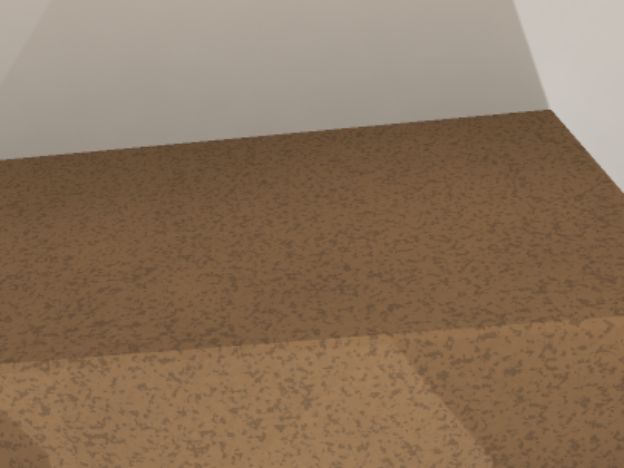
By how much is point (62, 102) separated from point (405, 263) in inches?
3.01

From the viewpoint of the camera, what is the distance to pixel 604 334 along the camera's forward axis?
0.285ft

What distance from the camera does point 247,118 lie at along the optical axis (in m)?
0.146

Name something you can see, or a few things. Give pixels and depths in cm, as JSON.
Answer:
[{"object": "box", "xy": [263, 380], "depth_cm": 8.9}]

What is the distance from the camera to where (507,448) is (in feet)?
0.310

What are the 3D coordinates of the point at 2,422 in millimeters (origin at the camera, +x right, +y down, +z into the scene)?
(-36, 22, 91)

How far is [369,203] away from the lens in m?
0.117

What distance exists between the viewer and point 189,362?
3.45 inches

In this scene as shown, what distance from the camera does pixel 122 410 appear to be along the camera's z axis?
0.091 meters

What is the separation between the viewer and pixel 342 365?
0.088m

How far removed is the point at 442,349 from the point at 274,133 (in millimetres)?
71

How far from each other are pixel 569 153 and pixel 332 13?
0.046 meters

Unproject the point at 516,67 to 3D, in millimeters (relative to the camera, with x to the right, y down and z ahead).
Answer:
(36, -29, 142)

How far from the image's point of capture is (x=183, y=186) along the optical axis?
0.423 ft
